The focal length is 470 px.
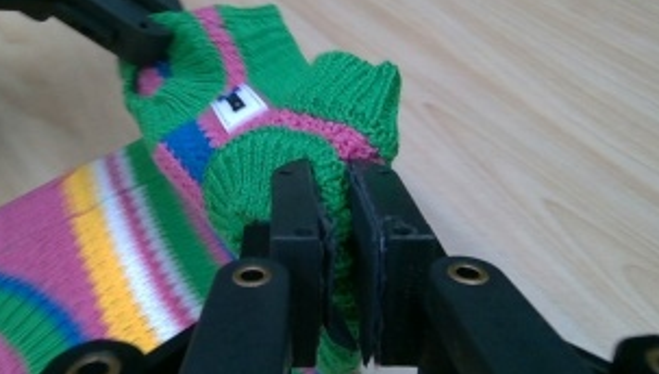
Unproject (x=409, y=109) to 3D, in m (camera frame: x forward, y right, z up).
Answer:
(0.251, 0.042, 0.041)

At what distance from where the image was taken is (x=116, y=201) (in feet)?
0.692

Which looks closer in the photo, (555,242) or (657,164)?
(555,242)

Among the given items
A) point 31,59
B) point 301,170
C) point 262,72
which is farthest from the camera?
point 31,59

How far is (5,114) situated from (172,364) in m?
0.259

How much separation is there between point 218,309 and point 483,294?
0.036 m

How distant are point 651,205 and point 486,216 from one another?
0.071m

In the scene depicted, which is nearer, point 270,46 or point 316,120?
point 316,120

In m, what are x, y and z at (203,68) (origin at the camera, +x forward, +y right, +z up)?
(0.170, -0.047, 0.044)

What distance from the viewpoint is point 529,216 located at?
0.213 meters

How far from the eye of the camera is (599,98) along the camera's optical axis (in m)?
0.254

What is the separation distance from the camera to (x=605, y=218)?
0.697 ft

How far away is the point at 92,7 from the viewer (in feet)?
0.520

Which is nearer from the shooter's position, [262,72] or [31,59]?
[262,72]

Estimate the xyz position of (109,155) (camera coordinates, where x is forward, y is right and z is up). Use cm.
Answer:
(22.6, -11.0, 1.6)

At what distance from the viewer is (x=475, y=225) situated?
0.691 ft

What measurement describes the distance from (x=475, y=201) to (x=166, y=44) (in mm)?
147

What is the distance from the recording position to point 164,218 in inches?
8.11

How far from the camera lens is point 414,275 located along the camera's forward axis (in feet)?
0.252

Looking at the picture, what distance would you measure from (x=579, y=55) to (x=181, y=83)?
0.224 meters

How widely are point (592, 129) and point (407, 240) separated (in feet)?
0.678

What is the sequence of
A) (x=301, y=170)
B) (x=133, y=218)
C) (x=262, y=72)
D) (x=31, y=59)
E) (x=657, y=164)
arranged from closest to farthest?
(x=301, y=170) < (x=262, y=72) < (x=133, y=218) < (x=657, y=164) < (x=31, y=59)

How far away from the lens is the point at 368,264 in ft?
0.267
